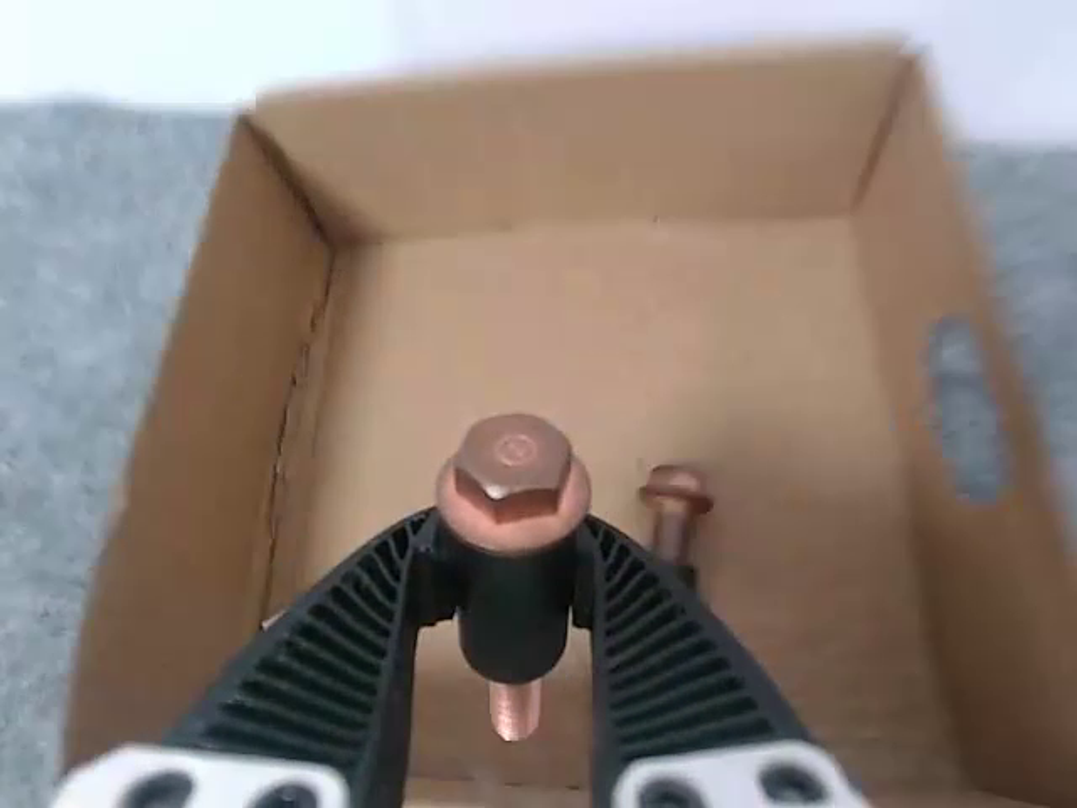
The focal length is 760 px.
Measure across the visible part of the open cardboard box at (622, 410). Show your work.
Actual size ~ 20.8 cm
Endpoints: (155, 386), (1035, 432)
Size in pixels = sqrt((1035 - 155)**2 + (432 - 386)**2) = 881 px
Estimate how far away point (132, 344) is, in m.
0.278
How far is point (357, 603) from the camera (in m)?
0.100
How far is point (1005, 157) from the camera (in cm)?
27.7
